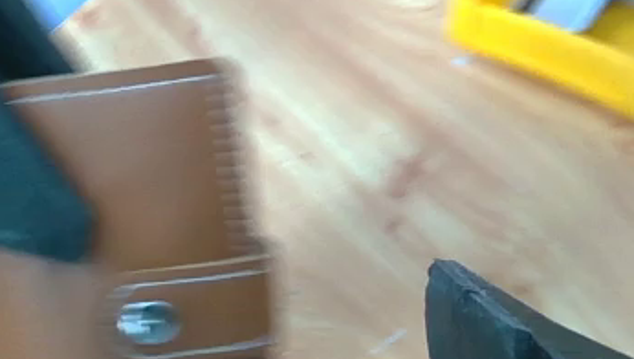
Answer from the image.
Q1. How far does point (x=451, y=334) lie from the point of view of this shot?
A1. 0.133 m.

Q2. Report the depth value at point (x=521, y=72).
A2. 0.466 m.

Q3. So how far away from us is point (x=459, y=356) in this picture?
A3. 0.128 m.

Q4. camera to point (x=554, y=105) distance pls
A4. 0.449 m.

Q5. Which is closer: point (x=163, y=4), point (x=404, y=217)?
A5. Point (x=404, y=217).

Q6. Checking: how far is point (x=273, y=295) from my camera right now?
A6. 0.163 m.

Q7. need distance point (x=459, y=356) to point (x=554, y=105)
A7. 0.346 m.

